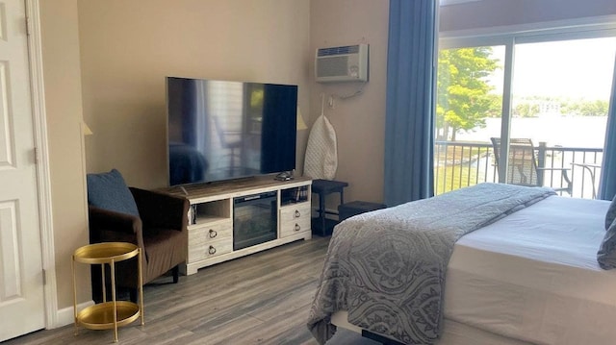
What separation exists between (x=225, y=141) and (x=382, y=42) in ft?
6.42

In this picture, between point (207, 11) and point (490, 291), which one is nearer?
point (490, 291)

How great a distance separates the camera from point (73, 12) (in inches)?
108

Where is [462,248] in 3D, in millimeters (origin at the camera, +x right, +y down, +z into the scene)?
(683, 336, 2113)

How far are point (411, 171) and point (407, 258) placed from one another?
2576mm

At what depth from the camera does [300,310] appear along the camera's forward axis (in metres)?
3.13

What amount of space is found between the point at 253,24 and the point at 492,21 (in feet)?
7.39

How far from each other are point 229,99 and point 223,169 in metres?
0.61

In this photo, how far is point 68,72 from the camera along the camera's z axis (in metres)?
2.76

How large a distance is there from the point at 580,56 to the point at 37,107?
4.05 meters

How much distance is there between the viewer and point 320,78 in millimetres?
5227

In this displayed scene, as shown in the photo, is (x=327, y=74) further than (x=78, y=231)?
Yes

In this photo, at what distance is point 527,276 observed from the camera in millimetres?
1927

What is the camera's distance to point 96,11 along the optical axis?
11.6 ft

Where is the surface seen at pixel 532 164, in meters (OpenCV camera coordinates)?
(2.04, -0.07, 4.33)

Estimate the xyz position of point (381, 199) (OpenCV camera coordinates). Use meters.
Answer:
(0.78, 0.28, 5.04)

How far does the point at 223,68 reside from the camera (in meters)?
4.53

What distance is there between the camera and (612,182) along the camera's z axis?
145 inches

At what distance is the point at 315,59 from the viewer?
17.5 ft

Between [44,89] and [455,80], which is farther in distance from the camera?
[455,80]

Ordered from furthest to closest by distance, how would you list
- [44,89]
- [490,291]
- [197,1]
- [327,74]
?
[327,74] → [197,1] → [44,89] → [490,291]

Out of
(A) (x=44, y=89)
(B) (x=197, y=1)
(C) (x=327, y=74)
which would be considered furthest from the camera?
(C) (x=327, y=74)

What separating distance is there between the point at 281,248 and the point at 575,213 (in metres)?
2.58
